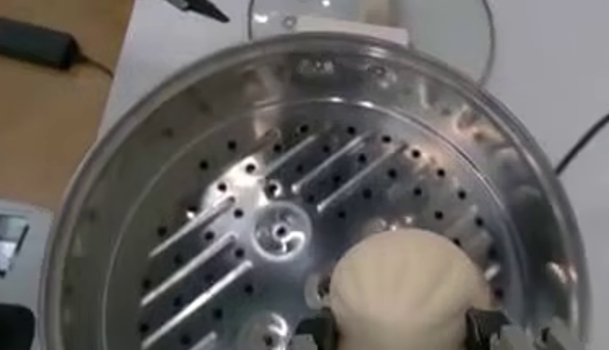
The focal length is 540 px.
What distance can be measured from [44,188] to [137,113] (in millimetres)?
1149

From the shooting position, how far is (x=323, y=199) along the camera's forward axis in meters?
0.380

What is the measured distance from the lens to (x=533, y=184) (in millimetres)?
309

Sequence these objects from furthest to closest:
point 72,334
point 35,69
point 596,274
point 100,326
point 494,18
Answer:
point 35,69 → point 494,18 → point 596,274 → point 100,326 → point 72,334

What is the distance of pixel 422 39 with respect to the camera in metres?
0.590

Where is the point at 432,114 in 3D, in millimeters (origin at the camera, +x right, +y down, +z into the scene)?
(90, -42, 369)

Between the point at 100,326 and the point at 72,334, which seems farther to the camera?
the point at 100,326

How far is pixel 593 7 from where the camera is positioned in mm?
614

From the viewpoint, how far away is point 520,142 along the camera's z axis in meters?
0.313

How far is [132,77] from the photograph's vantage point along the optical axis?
599 mm

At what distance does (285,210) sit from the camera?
37.7 cm

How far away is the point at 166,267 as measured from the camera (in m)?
0.365

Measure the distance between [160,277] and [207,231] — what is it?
1.65 inches

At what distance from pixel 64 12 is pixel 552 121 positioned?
55.79 inches

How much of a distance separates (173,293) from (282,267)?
0.235 feet

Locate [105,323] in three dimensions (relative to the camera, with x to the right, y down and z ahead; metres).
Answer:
(-0.122, 0.092, 0.345)

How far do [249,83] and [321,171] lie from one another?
3.07 inches

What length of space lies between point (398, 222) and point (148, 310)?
173mm

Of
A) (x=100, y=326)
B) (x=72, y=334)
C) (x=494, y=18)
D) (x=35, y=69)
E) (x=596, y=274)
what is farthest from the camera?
(x=35, y=69)

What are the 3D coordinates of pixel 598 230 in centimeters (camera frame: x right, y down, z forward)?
(29.9, 5.6, 50.9)

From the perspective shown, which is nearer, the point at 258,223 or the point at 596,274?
the point at 258,223

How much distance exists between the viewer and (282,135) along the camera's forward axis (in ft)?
1.306

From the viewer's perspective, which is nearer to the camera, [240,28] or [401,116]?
[401,116]
